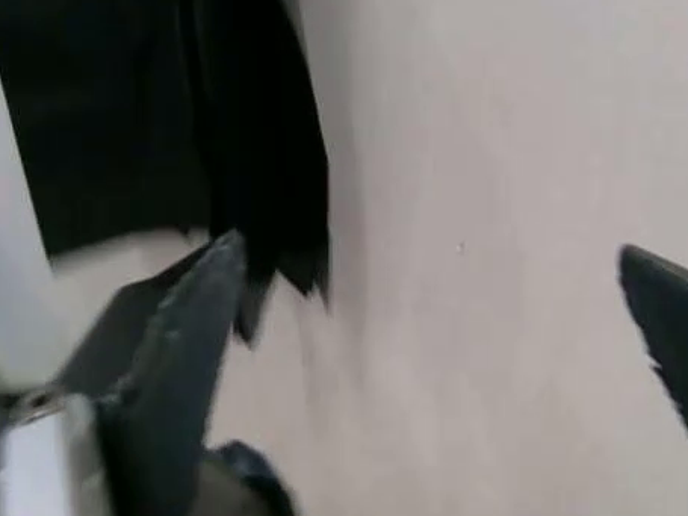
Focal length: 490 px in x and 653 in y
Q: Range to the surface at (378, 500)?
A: 57.7 cm
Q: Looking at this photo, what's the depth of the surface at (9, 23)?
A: 34.8 cm
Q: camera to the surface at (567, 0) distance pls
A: 30.1 cm
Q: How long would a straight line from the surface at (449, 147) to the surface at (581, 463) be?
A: 26.3 cm
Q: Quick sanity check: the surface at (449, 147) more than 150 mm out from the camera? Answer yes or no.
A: yes
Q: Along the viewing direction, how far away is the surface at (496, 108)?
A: 34.6 cm
